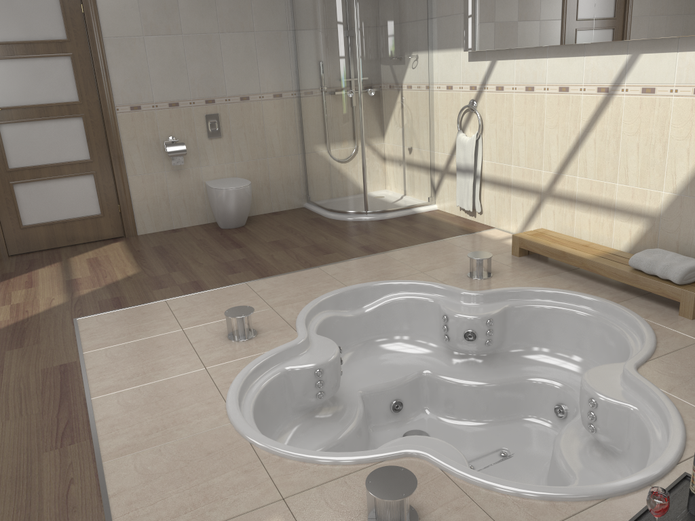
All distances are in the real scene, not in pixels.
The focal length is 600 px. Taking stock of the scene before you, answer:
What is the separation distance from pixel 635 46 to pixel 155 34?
3.48 m

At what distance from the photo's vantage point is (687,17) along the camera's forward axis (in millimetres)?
2900

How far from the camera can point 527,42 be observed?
152 inches

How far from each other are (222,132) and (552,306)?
3.21 m

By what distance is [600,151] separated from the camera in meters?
3.61

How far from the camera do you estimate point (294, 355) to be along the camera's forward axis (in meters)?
2.89

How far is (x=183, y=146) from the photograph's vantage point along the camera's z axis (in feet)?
16.2

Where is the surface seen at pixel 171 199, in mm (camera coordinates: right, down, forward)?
(-1505, -519, 5142)

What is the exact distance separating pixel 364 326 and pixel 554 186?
63.4 inches

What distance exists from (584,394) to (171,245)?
3324 mm

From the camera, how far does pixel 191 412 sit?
239cm

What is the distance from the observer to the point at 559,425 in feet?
10.4

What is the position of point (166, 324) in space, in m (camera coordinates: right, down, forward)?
(-0.98, 0.35, 3.25)

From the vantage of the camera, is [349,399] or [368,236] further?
[368,236]

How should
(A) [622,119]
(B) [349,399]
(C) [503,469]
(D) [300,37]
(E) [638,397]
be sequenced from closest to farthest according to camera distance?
(E) [638,397]
(C) [503,469]
(B) [349,399]
(A) [622,119]
(D) [300,37]

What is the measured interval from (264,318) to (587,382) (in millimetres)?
1635

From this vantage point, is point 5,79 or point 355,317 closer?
point 355,317

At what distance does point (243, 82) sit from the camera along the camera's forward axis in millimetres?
5163

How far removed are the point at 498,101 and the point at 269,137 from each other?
6.80 ft

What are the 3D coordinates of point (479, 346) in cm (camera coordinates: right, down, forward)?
(72, 47, 328)

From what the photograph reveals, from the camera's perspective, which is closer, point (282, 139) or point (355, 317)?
point (355, 317)

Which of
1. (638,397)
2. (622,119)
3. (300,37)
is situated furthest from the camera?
(300,37)

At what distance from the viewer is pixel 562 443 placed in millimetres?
2696
